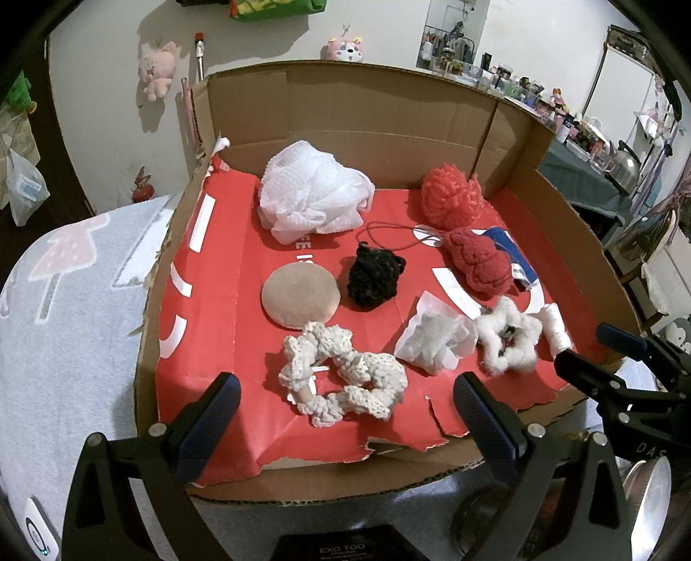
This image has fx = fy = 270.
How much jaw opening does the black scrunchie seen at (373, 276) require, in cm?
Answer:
Around 3.5 centimetres across.
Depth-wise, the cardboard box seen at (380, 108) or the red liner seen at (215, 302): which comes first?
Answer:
The closer one is the red liner.
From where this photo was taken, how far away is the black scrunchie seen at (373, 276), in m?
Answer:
Close to 0.170 metres.
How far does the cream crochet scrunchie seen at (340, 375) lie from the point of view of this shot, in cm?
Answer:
Close to 15.3 centimetres.
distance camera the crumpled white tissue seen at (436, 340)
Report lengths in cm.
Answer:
About 16.0 centimetres from the camera.
